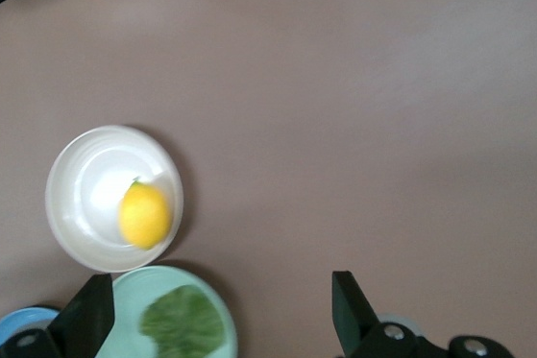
> Determine whether the lemon is within 10 cm of the end-effector fingertips. (Y/N)
N.
> How far does the hand have to reach forward to get level with the leaf? Round it.
~31 cm.
> In this wrist-cam shot, is the leaf right of the fingers? (Y/N)
N.
